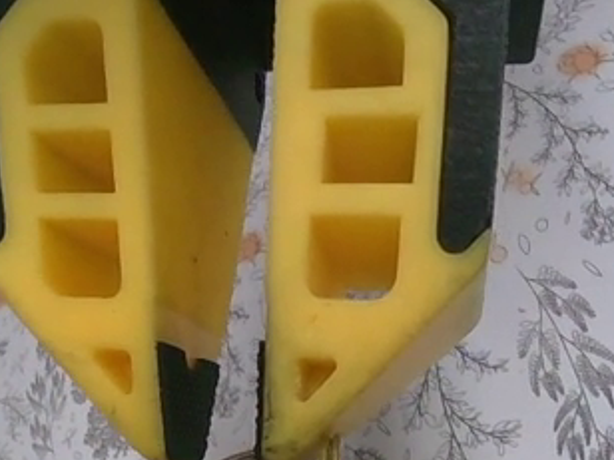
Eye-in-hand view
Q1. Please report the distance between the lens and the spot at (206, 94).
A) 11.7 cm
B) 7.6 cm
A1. A

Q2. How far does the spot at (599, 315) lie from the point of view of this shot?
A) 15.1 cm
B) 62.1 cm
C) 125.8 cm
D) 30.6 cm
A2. D

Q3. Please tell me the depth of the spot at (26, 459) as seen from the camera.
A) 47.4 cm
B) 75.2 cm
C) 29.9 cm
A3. A

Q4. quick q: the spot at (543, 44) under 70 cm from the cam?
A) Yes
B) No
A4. A

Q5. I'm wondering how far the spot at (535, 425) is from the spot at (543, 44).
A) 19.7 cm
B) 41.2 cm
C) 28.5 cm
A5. A

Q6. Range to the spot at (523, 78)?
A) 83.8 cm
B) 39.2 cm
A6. B

